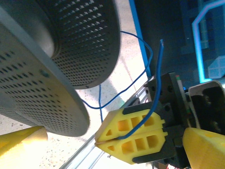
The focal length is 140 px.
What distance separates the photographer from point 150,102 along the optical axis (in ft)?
0.43

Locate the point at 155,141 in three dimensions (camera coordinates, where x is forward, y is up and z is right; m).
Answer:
(0.126, -0.052, 0.040)

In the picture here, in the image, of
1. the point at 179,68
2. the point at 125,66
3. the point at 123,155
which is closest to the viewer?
the point at 123,155

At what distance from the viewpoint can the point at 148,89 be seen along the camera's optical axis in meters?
0.18

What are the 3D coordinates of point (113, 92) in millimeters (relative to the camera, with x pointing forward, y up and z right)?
(405, -23, 2)

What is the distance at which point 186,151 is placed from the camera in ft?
0.29

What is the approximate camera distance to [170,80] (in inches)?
5.44

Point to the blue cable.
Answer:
(159,81)

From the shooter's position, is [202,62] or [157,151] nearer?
[157,151]

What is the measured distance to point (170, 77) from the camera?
138 millimetres

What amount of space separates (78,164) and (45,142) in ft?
0.75

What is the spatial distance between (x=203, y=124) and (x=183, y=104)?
24mm

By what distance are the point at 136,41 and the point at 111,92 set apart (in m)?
0.29

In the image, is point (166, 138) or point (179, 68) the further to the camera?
point (179, 68)

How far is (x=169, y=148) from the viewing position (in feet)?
0.40

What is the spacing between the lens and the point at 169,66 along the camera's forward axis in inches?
24.85

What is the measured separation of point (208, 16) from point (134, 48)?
0.29m

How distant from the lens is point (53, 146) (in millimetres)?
243
